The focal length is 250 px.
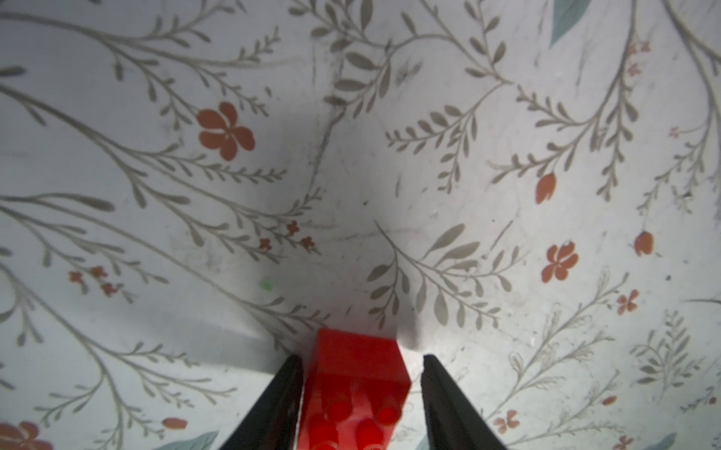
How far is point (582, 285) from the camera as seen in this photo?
0.351 feet

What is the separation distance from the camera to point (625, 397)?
0.132 m

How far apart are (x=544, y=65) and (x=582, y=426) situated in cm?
16.8

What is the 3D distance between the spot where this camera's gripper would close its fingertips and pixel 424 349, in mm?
28

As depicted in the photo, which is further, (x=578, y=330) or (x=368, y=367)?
(x=578, y=330)

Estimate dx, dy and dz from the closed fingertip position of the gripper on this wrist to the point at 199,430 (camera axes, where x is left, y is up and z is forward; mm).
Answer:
(63, -25, 3)

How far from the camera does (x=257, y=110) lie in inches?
2.84

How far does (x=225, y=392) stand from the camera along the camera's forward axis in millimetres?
96

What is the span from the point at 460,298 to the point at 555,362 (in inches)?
2.48

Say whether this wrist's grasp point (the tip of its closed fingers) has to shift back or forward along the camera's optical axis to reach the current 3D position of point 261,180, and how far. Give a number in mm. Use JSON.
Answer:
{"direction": "back", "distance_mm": 18}

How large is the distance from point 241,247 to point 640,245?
0.158m

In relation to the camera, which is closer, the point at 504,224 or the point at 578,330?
the point at 504,224

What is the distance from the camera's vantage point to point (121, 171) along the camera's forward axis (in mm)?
71

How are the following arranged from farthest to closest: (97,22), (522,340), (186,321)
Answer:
1. (522,340)
2. (186,321)
3. (97,22)

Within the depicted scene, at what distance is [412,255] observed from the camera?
92 millimetres

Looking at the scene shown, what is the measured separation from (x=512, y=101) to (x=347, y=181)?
0.059 m

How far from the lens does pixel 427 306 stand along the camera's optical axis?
0.098 meters

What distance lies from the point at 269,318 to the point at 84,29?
3.51 inches

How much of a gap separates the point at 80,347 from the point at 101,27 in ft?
0.298

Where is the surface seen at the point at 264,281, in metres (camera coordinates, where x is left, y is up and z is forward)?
(0.032, -0.018, 0.086)

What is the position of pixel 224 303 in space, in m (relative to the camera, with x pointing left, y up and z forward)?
(0.046, -0.025, 0.086)

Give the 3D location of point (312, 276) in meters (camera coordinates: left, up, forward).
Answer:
(0.017, -0.017, 0.088)

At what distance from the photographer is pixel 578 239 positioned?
0.100 metres

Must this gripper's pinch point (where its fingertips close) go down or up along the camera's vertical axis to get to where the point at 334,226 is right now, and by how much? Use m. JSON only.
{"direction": "up", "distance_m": 0.050}

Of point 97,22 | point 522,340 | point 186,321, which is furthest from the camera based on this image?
point 522,340

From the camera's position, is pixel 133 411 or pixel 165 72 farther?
pixel 133 411

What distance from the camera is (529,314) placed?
10.7 cm
